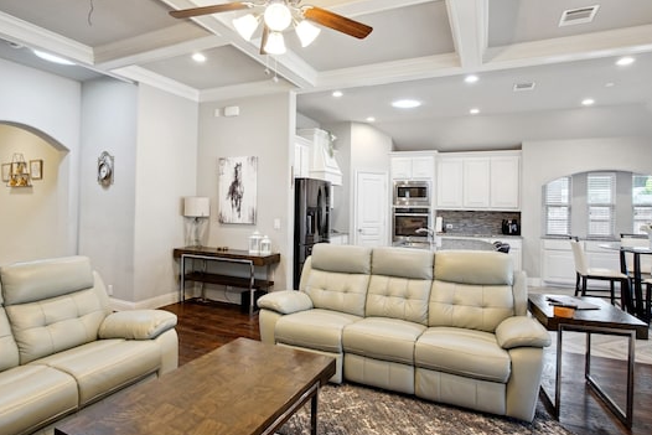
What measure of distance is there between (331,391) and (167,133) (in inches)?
158

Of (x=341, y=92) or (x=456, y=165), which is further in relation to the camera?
(x=456, y=165)

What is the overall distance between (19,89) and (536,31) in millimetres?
5714

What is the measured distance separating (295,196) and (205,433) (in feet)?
12.8

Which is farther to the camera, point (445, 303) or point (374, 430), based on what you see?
point (445, 303)

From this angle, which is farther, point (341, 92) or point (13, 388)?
point (341, 92)

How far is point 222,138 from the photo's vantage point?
559cm

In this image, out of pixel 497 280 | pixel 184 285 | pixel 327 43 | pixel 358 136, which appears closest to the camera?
pixel 497 280

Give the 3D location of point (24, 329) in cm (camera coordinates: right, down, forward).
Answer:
(-186, 68, 238)

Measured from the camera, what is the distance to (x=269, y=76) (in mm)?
4919

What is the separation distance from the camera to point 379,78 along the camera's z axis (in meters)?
4.59

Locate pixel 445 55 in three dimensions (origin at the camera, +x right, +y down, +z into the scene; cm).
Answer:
(130, -177, 424)

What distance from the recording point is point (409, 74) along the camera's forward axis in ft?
14.6

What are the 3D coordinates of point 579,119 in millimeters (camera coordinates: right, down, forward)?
(4143, -1614, 6486)

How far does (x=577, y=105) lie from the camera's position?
6053mm

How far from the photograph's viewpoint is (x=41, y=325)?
248 centimetres

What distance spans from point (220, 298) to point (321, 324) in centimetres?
285

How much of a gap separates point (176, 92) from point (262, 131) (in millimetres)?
1341

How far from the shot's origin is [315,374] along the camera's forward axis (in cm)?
222

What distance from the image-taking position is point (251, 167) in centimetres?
539

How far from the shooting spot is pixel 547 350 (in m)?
3.98

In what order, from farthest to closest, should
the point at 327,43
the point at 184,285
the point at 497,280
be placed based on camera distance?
the point at 184,285 > the point at 327,43 > the point at 497,280

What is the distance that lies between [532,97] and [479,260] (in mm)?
3535
